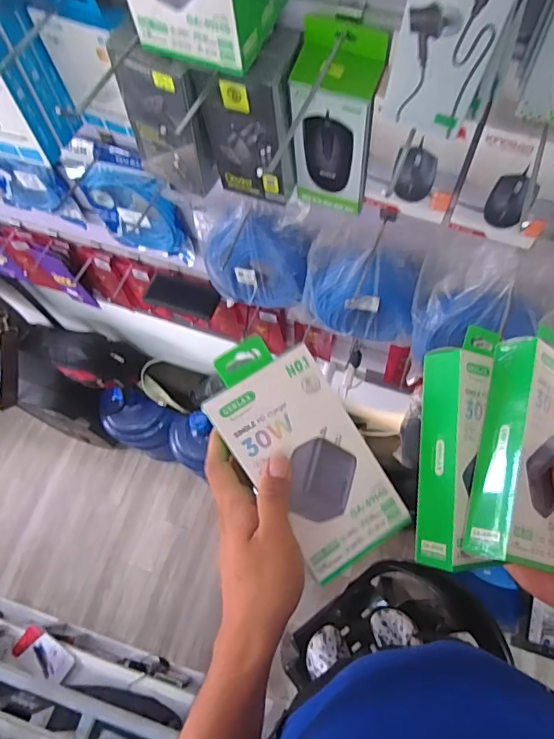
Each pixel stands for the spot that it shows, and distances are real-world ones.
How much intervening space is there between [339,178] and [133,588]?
1646 mm

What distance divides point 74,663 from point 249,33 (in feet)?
5.090

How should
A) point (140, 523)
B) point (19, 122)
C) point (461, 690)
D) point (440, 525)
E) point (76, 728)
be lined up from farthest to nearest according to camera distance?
point (140, 523) → point (76, 728) → point (19, 122) → point (440, 525) → point (461, 690)

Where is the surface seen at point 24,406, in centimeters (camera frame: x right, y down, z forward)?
(-78.5, 12.5, 161.1)

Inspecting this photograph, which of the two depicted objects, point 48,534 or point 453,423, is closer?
point 453,423

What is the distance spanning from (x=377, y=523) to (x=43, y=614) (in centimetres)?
178.6

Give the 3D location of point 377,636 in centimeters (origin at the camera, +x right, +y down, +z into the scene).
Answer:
(26.9, 71.4, 122.3)

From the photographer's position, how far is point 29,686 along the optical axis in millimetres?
1262

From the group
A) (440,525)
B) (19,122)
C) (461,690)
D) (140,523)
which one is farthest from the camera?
(140,523)

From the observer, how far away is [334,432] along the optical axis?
1.233 feet

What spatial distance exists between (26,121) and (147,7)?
24.7 cm

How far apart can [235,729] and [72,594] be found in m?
1.689

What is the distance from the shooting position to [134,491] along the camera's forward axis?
1.867 metres

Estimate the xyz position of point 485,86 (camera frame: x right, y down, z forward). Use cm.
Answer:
(14.9, -19.8, 35.5)

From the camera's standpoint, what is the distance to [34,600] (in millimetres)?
1756

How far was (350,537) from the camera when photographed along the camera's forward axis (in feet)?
1.207

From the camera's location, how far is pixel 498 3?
0.952 ft

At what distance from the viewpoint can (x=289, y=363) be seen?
37.8 centimetres

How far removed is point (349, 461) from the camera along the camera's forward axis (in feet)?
1.235

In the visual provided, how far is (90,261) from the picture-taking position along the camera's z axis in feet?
3.406

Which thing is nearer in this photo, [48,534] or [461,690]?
[461,690]

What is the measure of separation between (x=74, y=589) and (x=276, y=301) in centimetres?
148.8

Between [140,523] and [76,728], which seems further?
[140,523]
